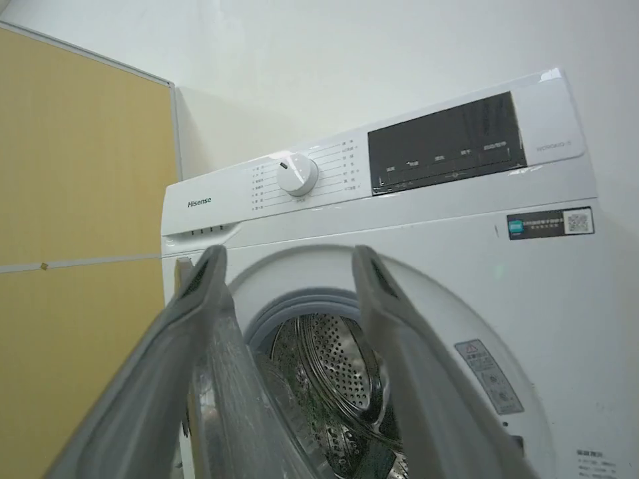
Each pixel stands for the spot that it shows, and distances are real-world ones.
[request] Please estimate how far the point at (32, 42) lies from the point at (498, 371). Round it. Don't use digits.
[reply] One hundred twenty-seven centimetres.
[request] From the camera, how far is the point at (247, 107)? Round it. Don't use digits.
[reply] One hundred one centimetres.
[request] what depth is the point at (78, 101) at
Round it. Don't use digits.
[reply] Eighty-nine centimetres.
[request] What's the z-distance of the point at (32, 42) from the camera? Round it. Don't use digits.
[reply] Seventy-nine centimetres.
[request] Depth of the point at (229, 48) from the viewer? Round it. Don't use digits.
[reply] One hundred four centimetres.
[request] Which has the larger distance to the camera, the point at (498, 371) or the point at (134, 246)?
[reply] The point at (134, 246).
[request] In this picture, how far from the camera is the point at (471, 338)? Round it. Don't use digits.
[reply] Thirty-seven centimetres.
